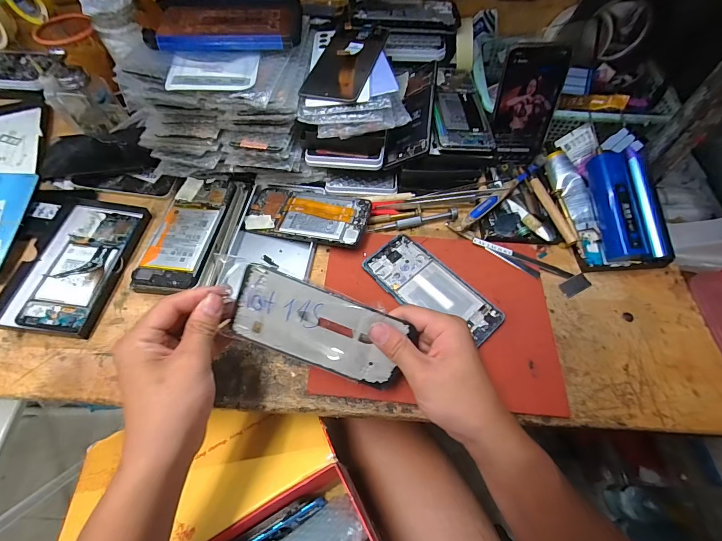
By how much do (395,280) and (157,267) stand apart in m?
0.271

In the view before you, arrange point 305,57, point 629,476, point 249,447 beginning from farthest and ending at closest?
point 629,476 → point 305,57 → point 249,447

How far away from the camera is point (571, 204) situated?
0.453m

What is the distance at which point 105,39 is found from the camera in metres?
0.516

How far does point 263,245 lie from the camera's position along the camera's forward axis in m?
0.439

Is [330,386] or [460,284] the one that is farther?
[460,284]

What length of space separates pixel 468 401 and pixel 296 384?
174 millimetres

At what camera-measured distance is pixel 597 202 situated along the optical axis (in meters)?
0.425

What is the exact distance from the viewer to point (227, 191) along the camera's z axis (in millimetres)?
453

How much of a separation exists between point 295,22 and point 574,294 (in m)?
0.452

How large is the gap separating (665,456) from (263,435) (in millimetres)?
532

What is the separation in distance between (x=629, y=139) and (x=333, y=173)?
367mm

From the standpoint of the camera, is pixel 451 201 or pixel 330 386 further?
pixel 451 201

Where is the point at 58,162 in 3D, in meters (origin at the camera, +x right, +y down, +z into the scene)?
(-0.410, -0.146, 0.469)

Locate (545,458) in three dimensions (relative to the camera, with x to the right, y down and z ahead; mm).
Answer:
(142, 145, 267)

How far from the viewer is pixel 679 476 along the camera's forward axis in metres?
0.448

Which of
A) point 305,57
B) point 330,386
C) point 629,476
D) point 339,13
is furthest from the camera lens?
point 629,476

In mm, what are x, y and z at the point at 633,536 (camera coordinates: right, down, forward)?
(519, 507, 660)

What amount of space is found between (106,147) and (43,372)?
0.305 metres

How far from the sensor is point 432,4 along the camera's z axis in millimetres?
490

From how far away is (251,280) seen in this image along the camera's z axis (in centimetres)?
30.1

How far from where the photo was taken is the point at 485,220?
441 millimetres
